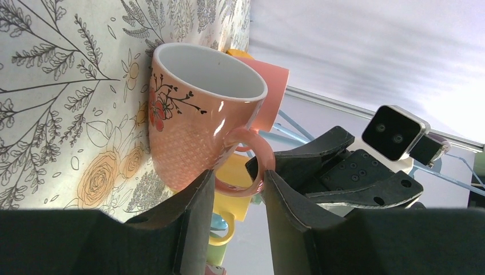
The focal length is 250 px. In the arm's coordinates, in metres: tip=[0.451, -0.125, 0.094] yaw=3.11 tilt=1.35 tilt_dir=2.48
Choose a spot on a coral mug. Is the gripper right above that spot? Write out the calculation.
Coral mug: pixel (184, 136)
Where the gripper would land: (111, 135)
Gap right in the image ≈ 0.013 m
Gap up in the image ≈ -0.019 m
Image right, in the arm's axes = (cos(yaw), sin(yaw)) = (cos(3.11), sin(3.11)) = (-1.000, 0.032)
Image up, in the arm's axes = (-sin(yaw), cos(yaw)) = (-0.032, -1.000)
Move = gap right · image right + gap up · image up = 0.013 · (-1.000, 0.032) + (-0.019) · (-0.032, -1.000) = (-0.012, 0.019) m
Goal = tip + move = (0.451, -0.125) + (-0.012, 0.019) = (0.439, -0.106) m
Length of the move = √((-0.012)² + 0.019²) = 0.022 m
Lined up (within 0.02 m)? 0.022 ≥ 0.02, so no
